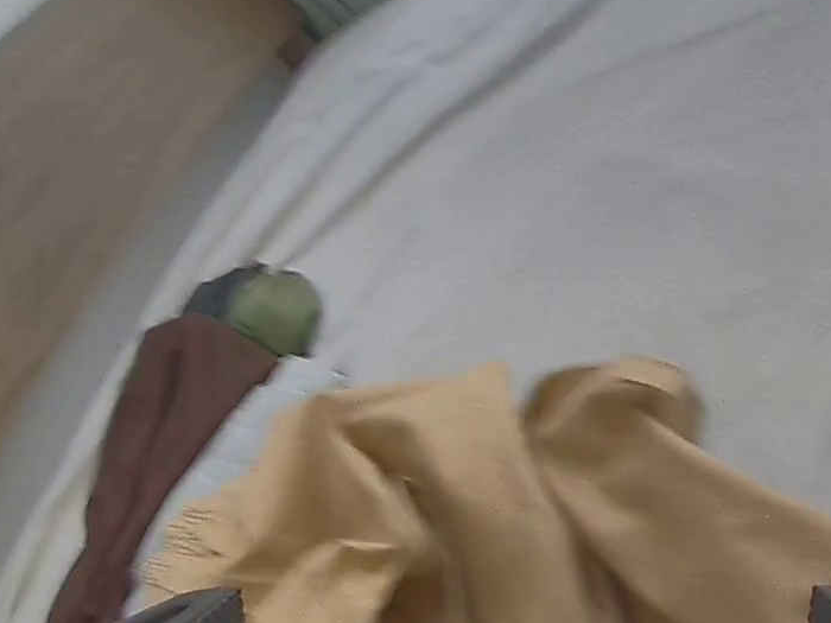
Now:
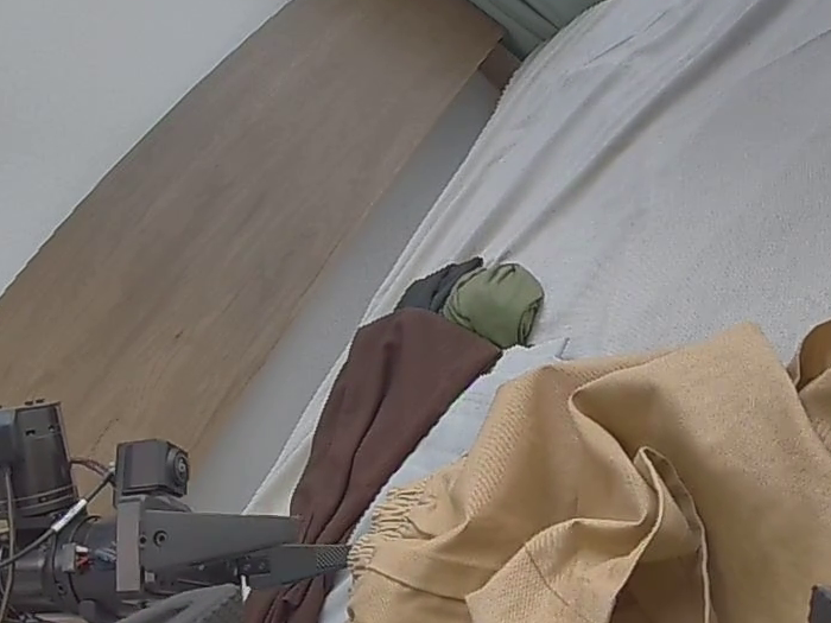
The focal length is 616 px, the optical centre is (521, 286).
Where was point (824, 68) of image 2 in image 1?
[592, 107]
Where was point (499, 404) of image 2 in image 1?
[276, 429]
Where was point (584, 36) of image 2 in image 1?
[380, 30]
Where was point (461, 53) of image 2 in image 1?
[257, 35]
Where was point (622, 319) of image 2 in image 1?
[393, 337]
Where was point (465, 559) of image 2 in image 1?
[250, 577]
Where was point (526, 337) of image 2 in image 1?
[305, 348]
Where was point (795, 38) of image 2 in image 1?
[572, 71]
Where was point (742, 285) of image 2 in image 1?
[500, 313]
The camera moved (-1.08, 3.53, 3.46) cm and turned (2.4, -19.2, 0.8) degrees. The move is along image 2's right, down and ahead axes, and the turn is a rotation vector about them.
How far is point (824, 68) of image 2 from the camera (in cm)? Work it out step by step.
Same point in image 1: (592, 107)
Lens distortion: too large to triangulate
Depth by eye: about 43.0 cm
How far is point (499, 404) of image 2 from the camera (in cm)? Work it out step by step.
Same point in image 1: (276, 429)
Lens distortion: too large to triangulate
Depth by eye: about 30.4 cm
